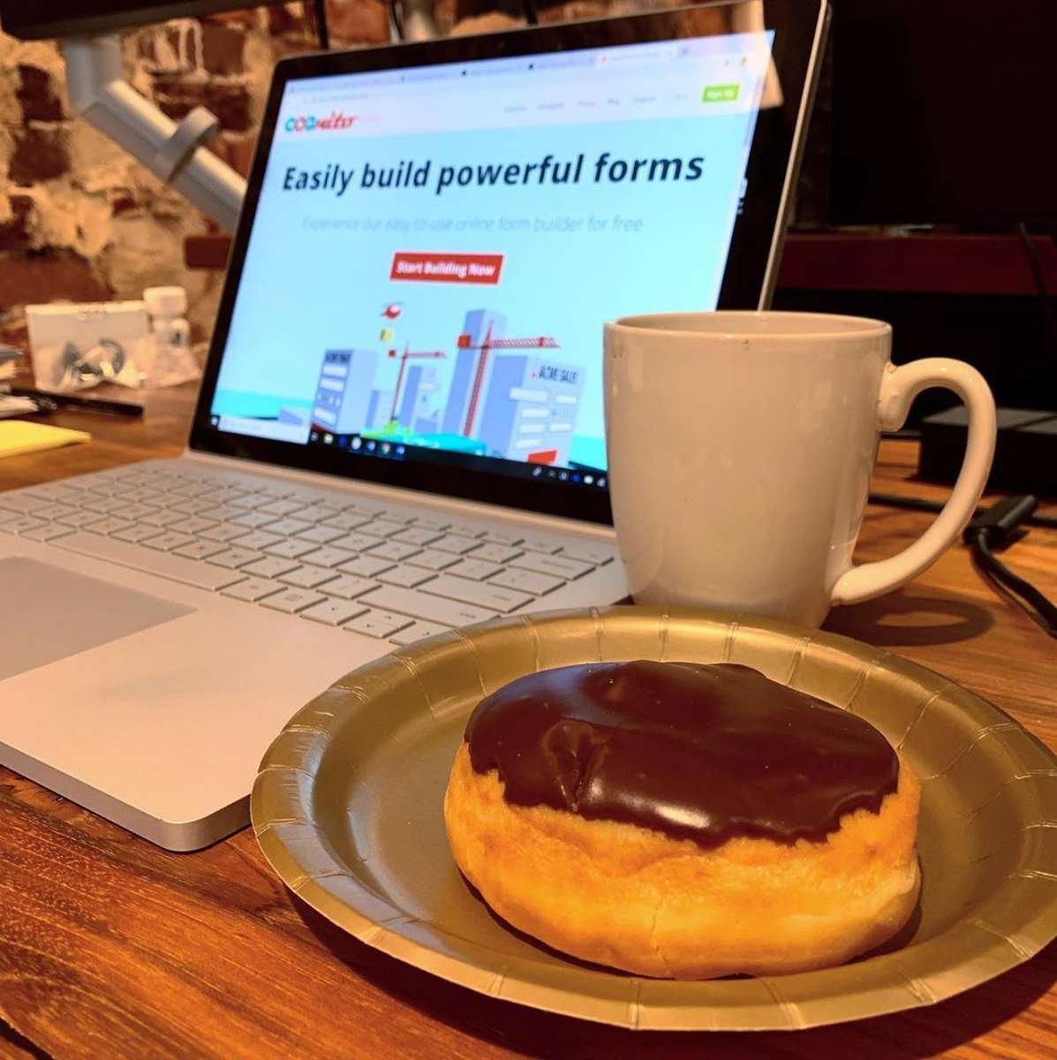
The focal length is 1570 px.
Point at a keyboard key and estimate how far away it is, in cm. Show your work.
Position in the image: (148, 560)
Edge pixels: (57, 539), (235, 581)
Size in pixels = √((235 − 57)² + (581 − 539)²) = 183 px
Real size ≈ 7.1 cm
Depth = focal length × real size ÷ size in pixels = 1570 × 7.1 ÷ 183 = 60.9 cm
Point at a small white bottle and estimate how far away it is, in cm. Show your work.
Position in the image: (169, 317)
Edge pixels: (159, 287), (178, 354)
Size in pixels = √((178 − 159)² + (354 − 287)²) = 70 px
Real size ≈ 4.8 cm
Depth = focal length × real size ÷ size in pixels = 1570 × 4.8 ÷ 70 = 107.7 cm
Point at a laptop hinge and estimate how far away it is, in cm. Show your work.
Position in the image: (405, 496)
Edge pixels: (184, 455), (612, 534)
Size in pixels = √((612 − 184)² + (534 − 455)²) = 435 px
Real size ≈ 19.0 cm
Depth = focal length × real size ÷ size in pixels = 1570 × 19.0 ÷ 435 = 68.6 cm
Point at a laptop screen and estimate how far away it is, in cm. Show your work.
Position in the image: (482, 247)
Edge pixels: (211, 408), (766, 81)
Size in pixels = √((766 − 211)² + (408 − 81)²) = 644 px
Real size ≈ 28.1 cm
Depth = focal length × real size ÷ size in pixels = 1570 × 28.1 ÷ 644 = 68.5 cm
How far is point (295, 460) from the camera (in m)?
0.73
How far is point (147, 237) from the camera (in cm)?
140.4
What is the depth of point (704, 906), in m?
0.39
